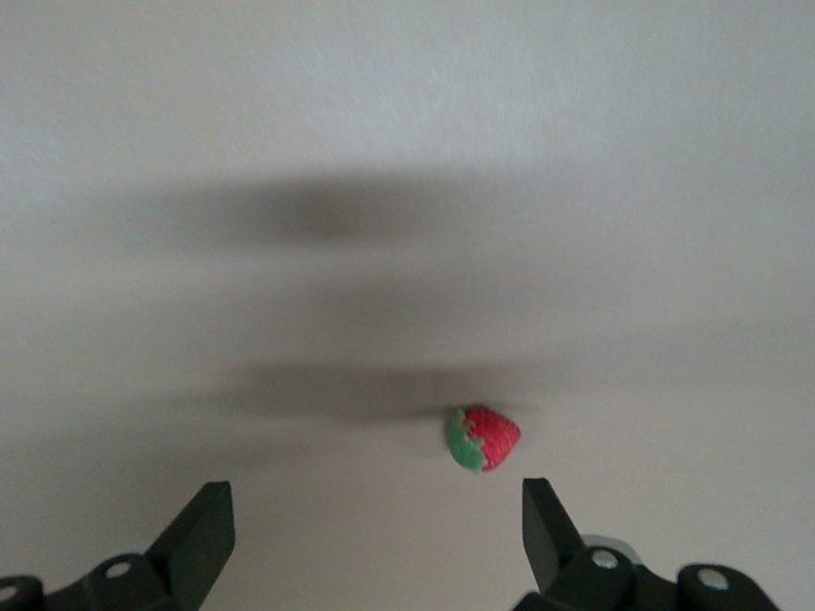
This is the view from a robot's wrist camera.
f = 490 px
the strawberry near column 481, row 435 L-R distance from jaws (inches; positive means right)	2
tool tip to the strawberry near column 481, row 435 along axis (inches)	3
